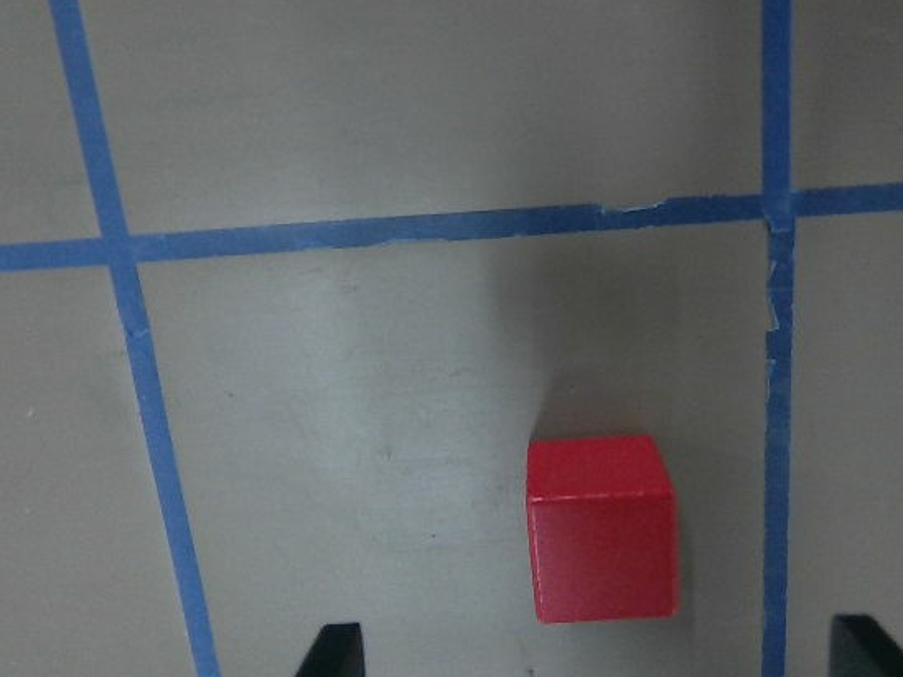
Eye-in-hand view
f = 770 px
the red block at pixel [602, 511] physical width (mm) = 47
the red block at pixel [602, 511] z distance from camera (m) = 0.249
